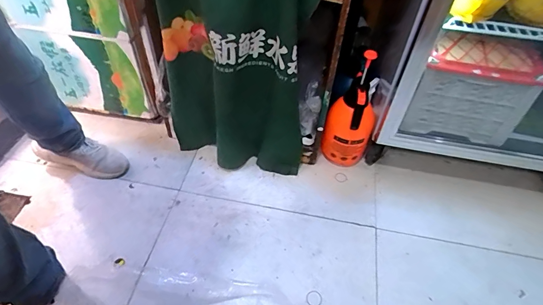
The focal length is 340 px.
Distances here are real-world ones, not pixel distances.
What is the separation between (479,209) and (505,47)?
0.469 m

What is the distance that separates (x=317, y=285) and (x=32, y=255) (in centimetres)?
63.9

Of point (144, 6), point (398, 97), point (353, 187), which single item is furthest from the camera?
point (353, 187)

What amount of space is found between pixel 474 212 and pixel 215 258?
2.506 feet

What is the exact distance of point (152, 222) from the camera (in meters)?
0.989

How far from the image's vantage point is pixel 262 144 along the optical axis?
109.5cm

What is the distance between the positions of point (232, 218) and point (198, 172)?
20.4 centimetres

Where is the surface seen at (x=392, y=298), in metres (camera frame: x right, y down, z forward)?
(0.306, 0.370, 0.872)

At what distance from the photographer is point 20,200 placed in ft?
3.312

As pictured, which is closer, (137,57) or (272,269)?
(272,269)

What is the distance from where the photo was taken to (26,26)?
1.033 metres

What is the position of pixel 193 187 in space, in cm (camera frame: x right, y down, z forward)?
(-24.5, 11.0, 108.0)

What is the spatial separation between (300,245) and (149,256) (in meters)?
0.409

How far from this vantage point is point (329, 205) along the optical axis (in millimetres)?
1048

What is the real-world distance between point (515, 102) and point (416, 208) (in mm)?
378

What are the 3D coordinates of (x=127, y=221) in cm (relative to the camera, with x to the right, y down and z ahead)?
(-41.2, 19.8, 98.8)

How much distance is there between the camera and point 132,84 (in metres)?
1.120

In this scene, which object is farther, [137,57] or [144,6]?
[137,57]

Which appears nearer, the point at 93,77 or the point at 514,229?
the point at 514,229

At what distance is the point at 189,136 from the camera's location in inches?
43.48

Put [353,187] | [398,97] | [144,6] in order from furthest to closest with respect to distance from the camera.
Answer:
1. [353,187]
2. [398,97]
3. [144,6]

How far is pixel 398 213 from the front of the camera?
102.1 centimetres

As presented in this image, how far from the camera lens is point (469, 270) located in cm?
92.3
